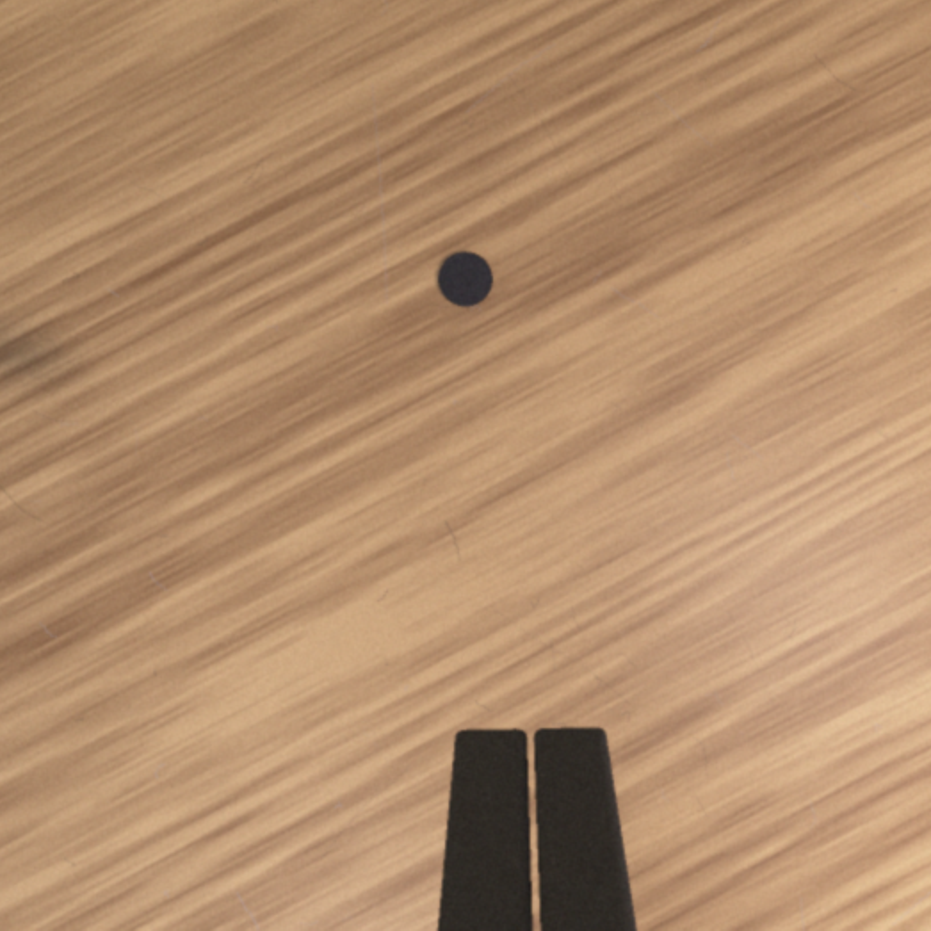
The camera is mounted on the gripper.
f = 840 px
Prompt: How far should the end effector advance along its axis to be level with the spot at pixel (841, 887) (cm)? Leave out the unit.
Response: 14.7

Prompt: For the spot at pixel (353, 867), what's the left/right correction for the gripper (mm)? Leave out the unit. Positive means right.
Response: -58

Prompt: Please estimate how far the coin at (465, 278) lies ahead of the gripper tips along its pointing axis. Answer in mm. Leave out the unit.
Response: 216

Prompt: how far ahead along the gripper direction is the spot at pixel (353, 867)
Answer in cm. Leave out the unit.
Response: 14.5

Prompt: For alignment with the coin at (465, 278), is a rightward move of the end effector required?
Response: No.

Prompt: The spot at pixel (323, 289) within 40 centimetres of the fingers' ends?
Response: Yes.

